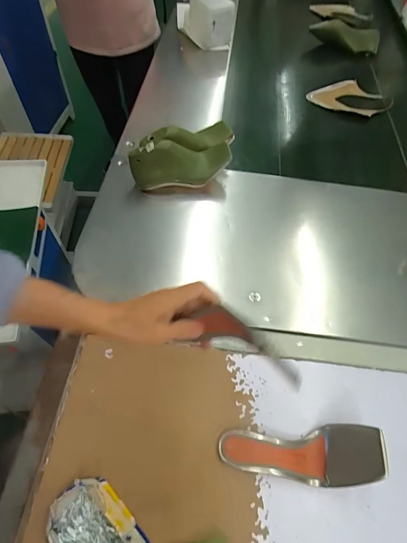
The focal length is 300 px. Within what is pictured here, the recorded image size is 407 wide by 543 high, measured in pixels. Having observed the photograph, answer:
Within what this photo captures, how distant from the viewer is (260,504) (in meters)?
0.400

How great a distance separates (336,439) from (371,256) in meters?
0.399

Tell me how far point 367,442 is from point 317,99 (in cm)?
95.1

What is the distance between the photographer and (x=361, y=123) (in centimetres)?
89.8

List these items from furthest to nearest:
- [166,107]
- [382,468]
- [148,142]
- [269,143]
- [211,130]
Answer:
[166,107], [269,143], [211,130], [148,142], [382,468]

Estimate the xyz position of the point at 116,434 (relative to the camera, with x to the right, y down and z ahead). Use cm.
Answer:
(-12.9, 24.1, 44.5)

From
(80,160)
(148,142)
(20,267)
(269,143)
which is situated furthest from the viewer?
(80,160)

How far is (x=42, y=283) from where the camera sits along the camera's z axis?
331 mm

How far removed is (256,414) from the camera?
45.4cm

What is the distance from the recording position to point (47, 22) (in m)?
1.243

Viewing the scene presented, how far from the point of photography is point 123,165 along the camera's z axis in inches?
28.15

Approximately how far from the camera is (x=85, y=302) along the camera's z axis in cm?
33.2

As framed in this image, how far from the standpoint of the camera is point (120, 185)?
27.23 inches

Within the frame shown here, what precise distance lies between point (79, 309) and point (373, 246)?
61.8cm

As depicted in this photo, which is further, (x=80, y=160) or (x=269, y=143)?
(x=80, y=160)

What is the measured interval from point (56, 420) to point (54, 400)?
2.7 cm

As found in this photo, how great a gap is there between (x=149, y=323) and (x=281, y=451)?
0.277 m

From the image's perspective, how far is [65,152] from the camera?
3.911ft

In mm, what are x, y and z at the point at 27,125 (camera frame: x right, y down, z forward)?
(-736, -610, 1254)

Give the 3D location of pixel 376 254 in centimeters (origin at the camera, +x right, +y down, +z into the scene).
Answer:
(38.1, -3.7, 66.0)

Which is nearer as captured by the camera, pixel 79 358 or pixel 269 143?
pixel 79 358

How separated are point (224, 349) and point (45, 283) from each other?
0.295m

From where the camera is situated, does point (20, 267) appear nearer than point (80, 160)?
Yes
